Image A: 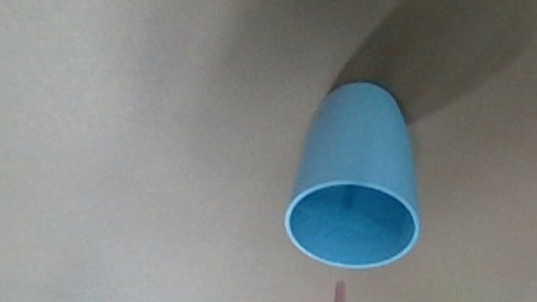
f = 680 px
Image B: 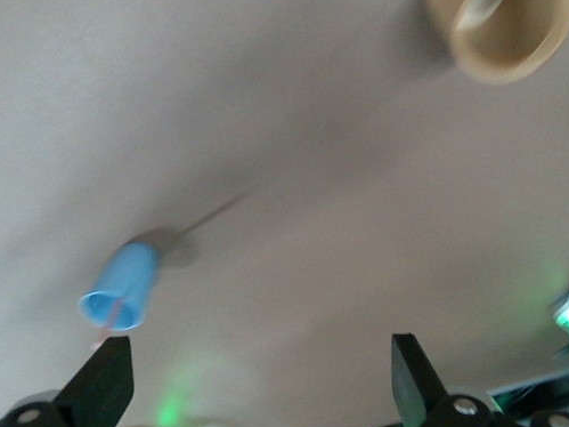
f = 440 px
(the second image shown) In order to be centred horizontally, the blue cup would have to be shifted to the right.
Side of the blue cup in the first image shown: right.
